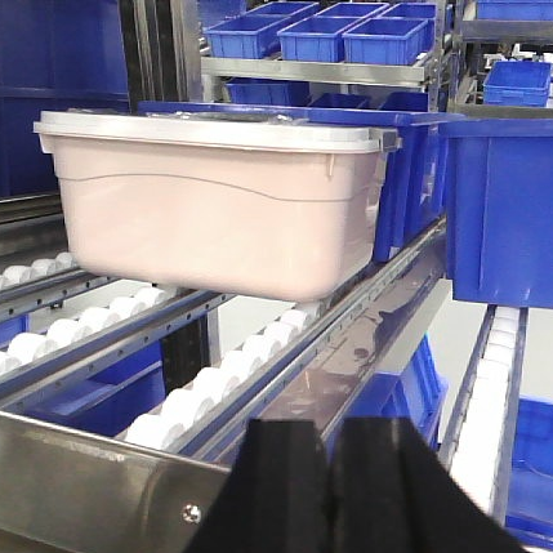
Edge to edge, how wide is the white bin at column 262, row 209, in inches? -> Best guess: 5.9 inches.
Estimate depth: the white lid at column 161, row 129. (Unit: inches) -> I'd say 20.6 inches.
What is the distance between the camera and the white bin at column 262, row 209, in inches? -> Its depth is about 20.9 inches.
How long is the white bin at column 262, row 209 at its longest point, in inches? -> around 11.5 inches
